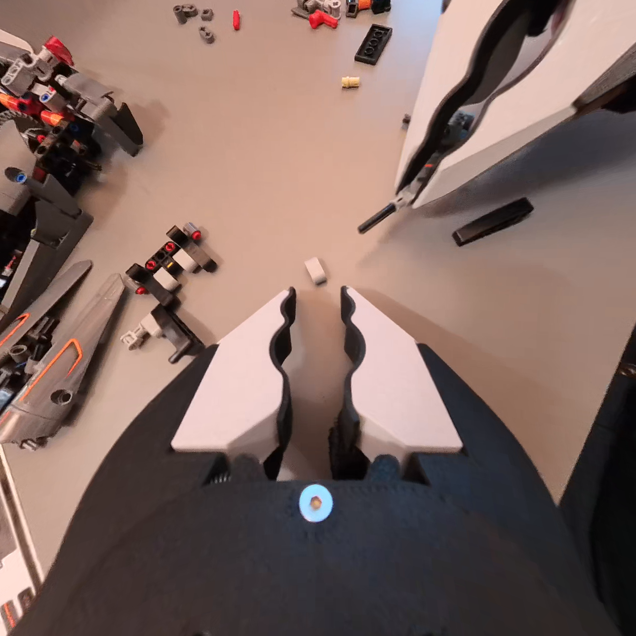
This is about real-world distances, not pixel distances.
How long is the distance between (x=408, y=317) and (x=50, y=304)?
0.22 m

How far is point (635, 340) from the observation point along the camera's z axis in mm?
143

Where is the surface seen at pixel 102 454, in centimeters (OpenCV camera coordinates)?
(-12.2, 7.7, 15.1)

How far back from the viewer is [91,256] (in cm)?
18.0

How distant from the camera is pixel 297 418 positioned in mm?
145

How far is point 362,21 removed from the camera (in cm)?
20.0

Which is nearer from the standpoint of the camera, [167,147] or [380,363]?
[380,363]

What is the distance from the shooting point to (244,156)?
185 millimetres

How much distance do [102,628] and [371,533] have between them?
0.131ft

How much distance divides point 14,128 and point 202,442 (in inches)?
8.20

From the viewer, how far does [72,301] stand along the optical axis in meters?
0.17

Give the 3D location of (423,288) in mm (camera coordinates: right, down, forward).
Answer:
(61, -17, 153)

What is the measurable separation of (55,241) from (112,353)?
0.285ft

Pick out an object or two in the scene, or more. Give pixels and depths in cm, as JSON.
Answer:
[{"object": "tan pin", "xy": [349, 82], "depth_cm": 18.5}, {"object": "axle", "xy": [377, 218], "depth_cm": 14.2}, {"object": "black plate", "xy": [373, 44], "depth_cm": 19.1}, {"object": "part-built car", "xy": [52, 103], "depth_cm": 17.3}]

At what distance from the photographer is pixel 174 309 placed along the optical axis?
0.544 ft

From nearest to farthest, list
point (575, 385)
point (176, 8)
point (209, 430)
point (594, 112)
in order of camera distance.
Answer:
point (209, 430) → point (575, 385) → point (594, 112) → point (176, 8)

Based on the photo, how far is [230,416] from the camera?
0.07 metres

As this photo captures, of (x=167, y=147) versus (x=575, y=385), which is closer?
(x=575, y=385)
